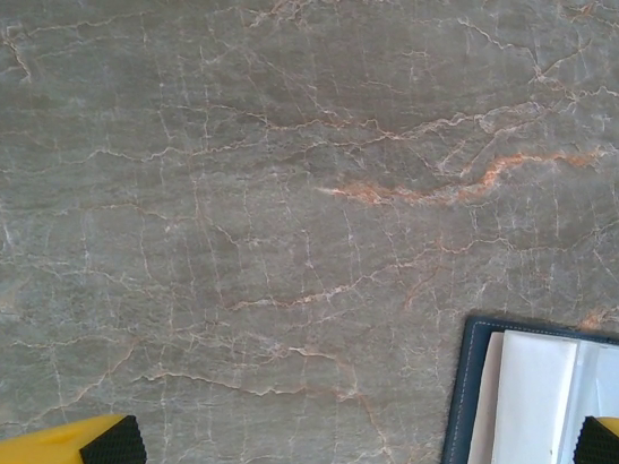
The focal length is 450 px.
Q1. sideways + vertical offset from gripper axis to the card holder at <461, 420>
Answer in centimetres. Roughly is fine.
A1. Aligning the claw with the card holder at <461, 420> in the end effector's frame takes 6 cm to the right and 11 cm down.

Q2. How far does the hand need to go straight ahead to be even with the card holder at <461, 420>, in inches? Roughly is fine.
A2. To be level with the card holder at <461, 420>, the gripper must still advance 5 in.

